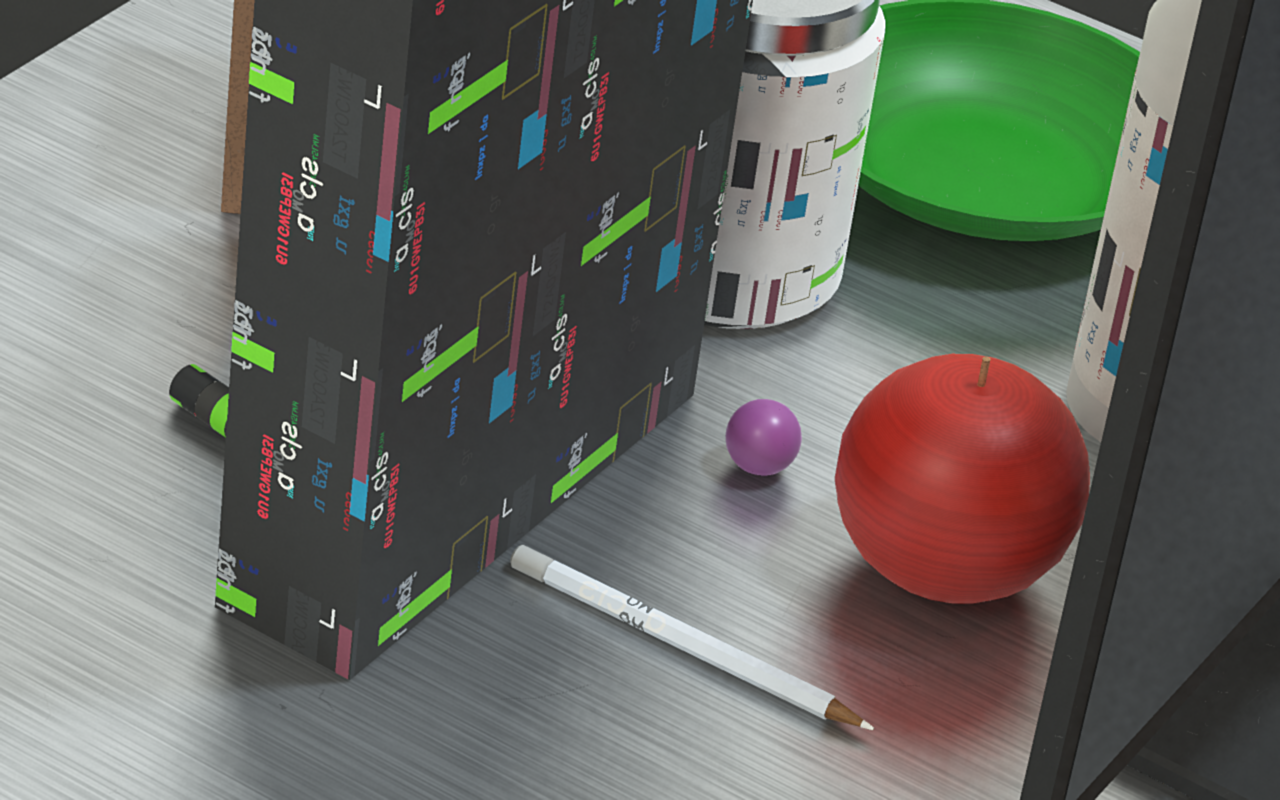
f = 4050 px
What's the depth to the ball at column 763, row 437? Looks like 4.4 ft.
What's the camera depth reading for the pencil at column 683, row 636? 4.2 ft or so.
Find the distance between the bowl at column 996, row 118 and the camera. Its depth is about 5.1 ft.
